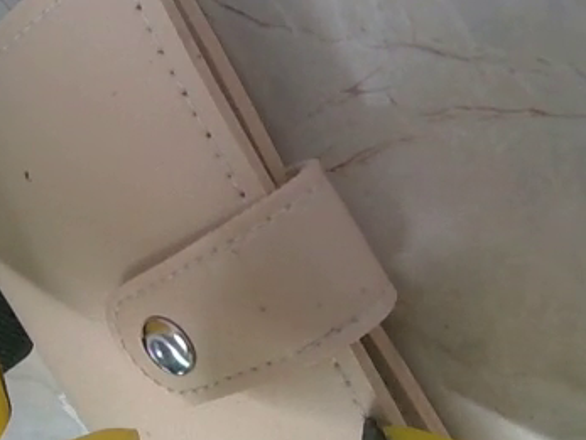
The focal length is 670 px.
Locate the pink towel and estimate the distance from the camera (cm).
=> No pink towel in view, so I can't say.
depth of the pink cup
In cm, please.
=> I can't see the pink cup here.
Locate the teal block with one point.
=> I can't answer that: there isn't a teal block in the photo.
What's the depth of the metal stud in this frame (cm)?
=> 9.9 cm
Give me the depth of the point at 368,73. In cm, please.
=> 8.6 cm
